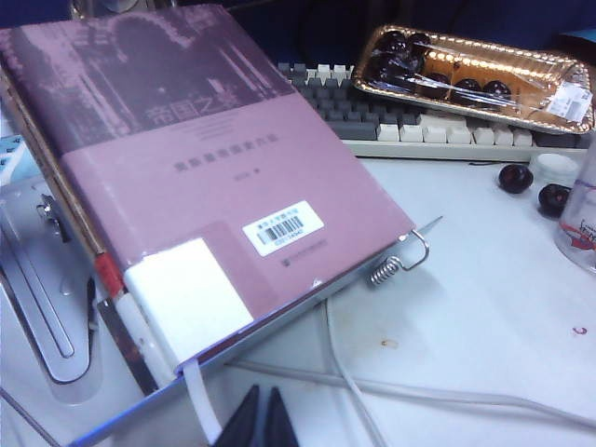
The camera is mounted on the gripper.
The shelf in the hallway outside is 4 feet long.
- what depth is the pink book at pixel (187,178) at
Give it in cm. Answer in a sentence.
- Along the camera's viewing axis, the pink book at pixel (187,178) is 21.0 cm out.
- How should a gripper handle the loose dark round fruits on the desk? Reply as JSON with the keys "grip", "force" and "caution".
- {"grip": "close the fingers around opposite sides of one fruit", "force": "gentle", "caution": "avoid squashing it or letting it roll away"}
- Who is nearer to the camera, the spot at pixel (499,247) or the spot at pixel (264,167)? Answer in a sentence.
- Checking the spot at pixel (499,247) against the spot at pixel (264,167), the one with less depth is the spot at pixel (264,167).
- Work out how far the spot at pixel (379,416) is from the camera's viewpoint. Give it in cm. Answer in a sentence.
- The depth of the spot at pixel (379,416) is 21.9 cm.
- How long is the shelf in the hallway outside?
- 4 feet
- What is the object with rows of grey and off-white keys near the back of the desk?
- It is a computer keyboard.
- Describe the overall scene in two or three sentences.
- A cluttered white desk holds a pinkish-purple book with a barcode sticker, resting at an angle on a metal stand. Behind it are a keyboard and a gold tray of dark round fruit, with a couple more of the fruits loose on the desk. A pale cable runs across the tabletop, and part of a clear container shows at the right edge.
